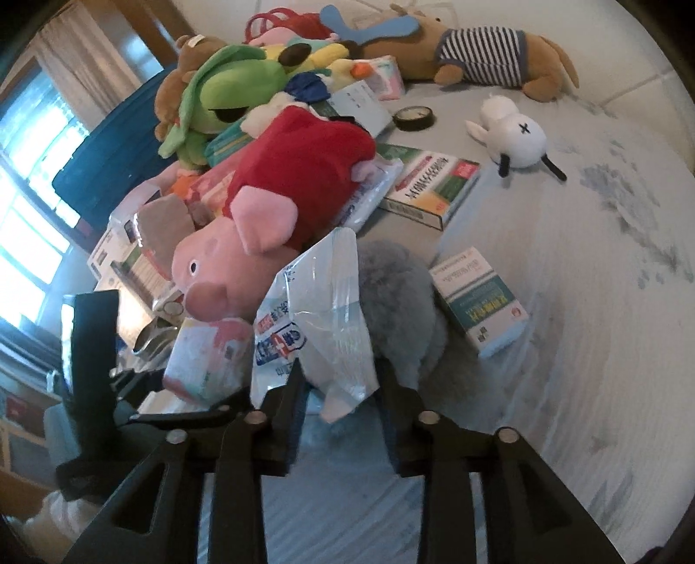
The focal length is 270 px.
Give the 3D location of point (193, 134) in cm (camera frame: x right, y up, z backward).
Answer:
(-19.6, 21.3, -26.3)

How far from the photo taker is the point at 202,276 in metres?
0.185

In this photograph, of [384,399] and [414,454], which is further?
[384,399]

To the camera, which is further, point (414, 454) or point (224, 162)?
point (224, 162)

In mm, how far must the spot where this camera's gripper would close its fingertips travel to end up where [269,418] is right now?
58

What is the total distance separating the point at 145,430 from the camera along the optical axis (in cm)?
10.9

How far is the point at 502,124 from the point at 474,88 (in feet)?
0.882

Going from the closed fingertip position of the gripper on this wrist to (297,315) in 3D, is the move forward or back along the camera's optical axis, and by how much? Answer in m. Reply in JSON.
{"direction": "back", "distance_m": 0.025}

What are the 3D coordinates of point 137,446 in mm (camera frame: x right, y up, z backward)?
(-107, -79, -92)

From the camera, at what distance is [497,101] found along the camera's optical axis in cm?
20.9

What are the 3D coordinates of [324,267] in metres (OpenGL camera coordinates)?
(-0.007, 0.011, -0.107)

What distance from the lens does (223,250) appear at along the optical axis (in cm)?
17.7

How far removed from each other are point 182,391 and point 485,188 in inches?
12.30

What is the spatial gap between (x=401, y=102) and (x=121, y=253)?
1.703 ft

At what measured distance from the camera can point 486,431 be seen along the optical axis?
12.8cm

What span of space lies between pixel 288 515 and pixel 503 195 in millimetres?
317

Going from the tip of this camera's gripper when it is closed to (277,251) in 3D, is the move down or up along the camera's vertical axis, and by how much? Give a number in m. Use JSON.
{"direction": "up", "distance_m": 0.068}

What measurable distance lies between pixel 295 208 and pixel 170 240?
0.145m

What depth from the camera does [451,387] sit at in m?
0.150

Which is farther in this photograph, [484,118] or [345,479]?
[484,118]

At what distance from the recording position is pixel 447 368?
15.6 centimetres

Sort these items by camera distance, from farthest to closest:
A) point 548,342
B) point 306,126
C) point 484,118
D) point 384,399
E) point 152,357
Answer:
point 152,357 > point 484,118 > point 306,126 > point 548,342 > point 384,399

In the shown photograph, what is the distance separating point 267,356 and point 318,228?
4.59 inches

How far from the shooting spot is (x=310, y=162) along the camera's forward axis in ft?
0.551

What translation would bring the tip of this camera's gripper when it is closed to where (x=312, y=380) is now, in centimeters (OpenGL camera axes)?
(-1.3, 0.2, 2.5)

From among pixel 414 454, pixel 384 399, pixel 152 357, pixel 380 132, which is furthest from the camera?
pixel 380 132

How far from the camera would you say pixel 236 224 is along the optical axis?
0.164 meters
